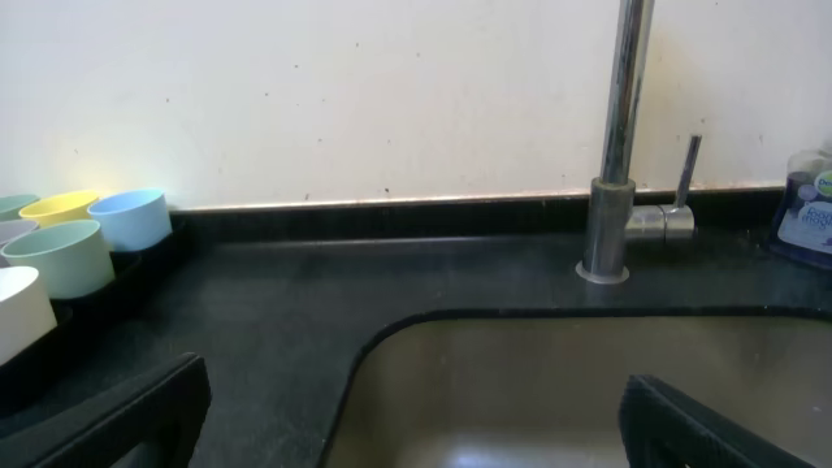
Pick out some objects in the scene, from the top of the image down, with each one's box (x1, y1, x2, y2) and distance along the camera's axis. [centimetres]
- silver metal faucet: [576, 0, 701, 283]; 38.5 cm
- dish soap bottle: [770, 151, 832, 269]; 41.5 cm
- pastel cup: [88, 188, 172, 252]; 47.0 cm
- pastel cup: [18, 190, 98, 228]; 51.7 cm
- pastel cup: [0, 220, 114, 299]; 39.7 cm
- black tray: [0, 222, 191, 417]; 33.0 cm
- sink basin: [321, 316, 832, 468]; 43.3 cm

